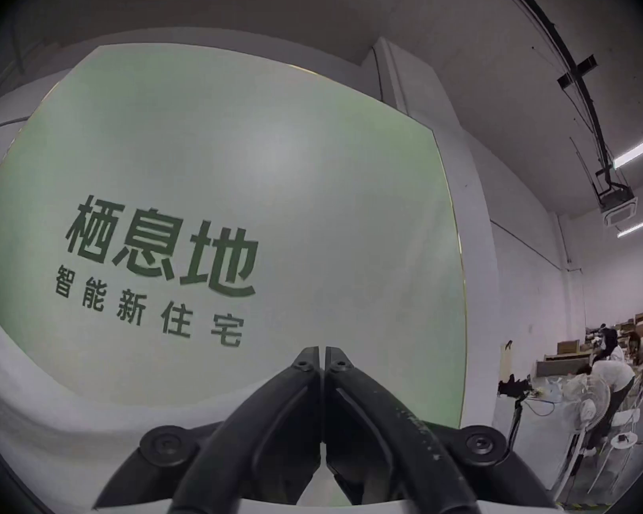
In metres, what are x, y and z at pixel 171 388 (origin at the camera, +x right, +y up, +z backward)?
(-0.180, -0.159, -0.201)

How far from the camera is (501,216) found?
3.043m

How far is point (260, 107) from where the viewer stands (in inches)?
14.32

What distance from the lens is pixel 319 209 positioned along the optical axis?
34.7cm

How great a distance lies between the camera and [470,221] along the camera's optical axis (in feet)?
4.776

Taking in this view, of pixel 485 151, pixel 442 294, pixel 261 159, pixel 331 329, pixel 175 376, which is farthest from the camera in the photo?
pixel 485 151

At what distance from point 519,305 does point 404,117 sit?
3.819 meters

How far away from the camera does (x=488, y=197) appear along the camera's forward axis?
302.2cm

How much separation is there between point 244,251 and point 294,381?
233mm

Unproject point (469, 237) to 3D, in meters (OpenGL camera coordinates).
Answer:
(1.066, 0.136, -1.395)

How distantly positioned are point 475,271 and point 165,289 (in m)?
1.662

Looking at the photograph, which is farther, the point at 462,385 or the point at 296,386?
the point at 462,385

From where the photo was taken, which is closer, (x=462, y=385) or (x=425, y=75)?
(x=462, y=385)

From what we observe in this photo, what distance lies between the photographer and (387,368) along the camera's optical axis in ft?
1.009

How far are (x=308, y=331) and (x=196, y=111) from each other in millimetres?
417

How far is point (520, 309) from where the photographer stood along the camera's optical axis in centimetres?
263.0

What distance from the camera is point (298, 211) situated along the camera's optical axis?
33.2cm

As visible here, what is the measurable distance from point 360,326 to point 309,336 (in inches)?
3.06

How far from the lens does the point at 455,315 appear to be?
1.272ft

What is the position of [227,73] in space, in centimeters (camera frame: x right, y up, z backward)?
(-21.2, 40.2, -35.9)

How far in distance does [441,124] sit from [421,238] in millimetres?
2122

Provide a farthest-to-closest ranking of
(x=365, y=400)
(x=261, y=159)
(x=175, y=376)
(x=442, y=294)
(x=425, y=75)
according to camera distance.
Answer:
(x=425, y=75)
(x=442, y=294)
(x=261, y=159)
(x=175, y=376)
(x=365, y=400)

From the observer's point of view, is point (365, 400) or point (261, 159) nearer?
point (365, 400)
